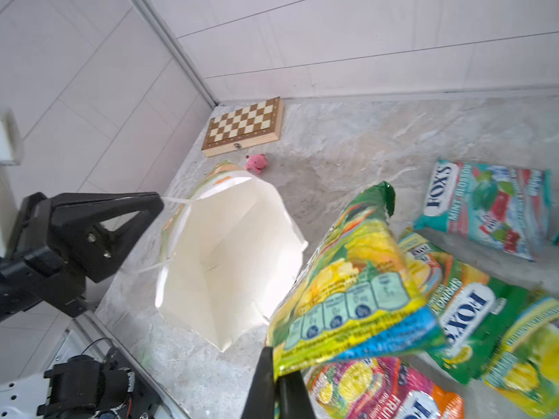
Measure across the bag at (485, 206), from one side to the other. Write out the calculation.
Physical span ≈ 12.0 cm
Opposite edges: (477, 241), (497, 165)
Span in pixels = √((497 − 477)² + (241 − 165)²) = 79 px
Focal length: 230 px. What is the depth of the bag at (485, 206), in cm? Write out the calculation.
Depth = focal length × physical span / span in pixels = 230 × 12.0 / 79 = 34.9 cm
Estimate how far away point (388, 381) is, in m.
0.303
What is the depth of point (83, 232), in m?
0.187
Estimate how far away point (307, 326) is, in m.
0.077
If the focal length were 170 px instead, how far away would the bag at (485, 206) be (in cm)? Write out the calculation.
Depth = focal length × physical span / span in pixels = 170 × 12.0 / 79 = 25.8 cm
